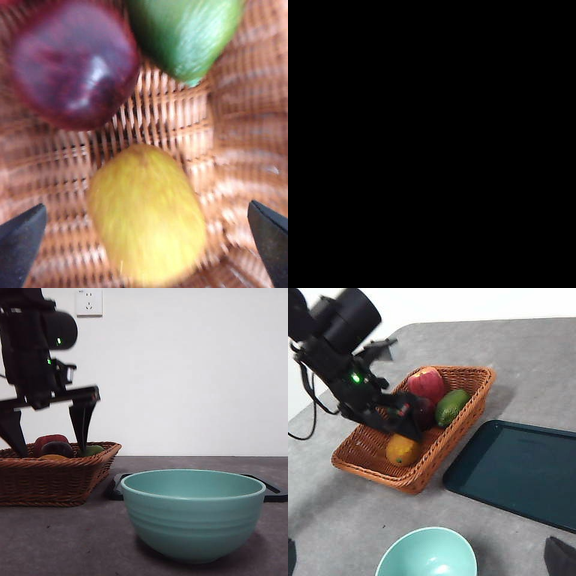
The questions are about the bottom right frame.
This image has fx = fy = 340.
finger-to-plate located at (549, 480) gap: 39 cm
